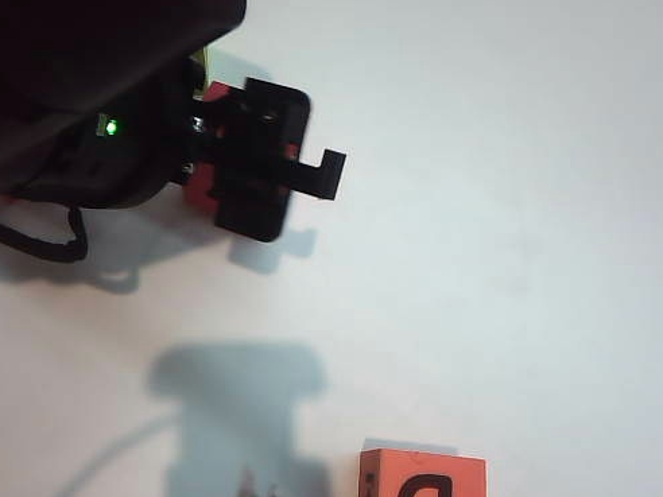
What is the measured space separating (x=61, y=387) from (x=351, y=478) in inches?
6.28

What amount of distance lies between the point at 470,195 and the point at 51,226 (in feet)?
0.821

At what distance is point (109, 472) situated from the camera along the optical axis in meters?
0.305

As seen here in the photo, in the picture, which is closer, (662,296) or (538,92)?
(662,296)

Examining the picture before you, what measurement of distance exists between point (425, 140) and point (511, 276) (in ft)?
0.335

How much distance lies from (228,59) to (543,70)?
213 mm

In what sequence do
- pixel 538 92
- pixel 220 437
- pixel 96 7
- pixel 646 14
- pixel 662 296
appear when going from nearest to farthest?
pixel 96 7 < pixel 220 437 < pixel 662 296 < pixel 538 92 < pixel 646 14

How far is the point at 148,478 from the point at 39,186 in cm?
18.4

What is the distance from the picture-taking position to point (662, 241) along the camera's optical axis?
0.396 metres

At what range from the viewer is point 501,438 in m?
0.339

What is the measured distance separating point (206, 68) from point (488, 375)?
25.2 cm

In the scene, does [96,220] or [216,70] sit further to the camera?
[216,70]

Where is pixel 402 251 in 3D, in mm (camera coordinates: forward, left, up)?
(370, -43, -2)

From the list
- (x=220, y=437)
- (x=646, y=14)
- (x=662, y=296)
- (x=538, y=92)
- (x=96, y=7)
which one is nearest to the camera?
(x=96, y=7)

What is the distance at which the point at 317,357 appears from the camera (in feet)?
1.116

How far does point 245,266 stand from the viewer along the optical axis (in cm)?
35.3

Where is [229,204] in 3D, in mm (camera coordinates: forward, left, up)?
(244, 41, 18)

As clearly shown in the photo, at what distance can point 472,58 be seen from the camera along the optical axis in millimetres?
425

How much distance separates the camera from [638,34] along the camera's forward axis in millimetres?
452

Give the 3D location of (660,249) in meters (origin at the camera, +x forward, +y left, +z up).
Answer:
(0.393, -0.208, -0.001)

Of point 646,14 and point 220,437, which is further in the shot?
point 646,14

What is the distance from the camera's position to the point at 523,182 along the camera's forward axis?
39.7cm

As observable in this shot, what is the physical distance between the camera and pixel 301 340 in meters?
0.342
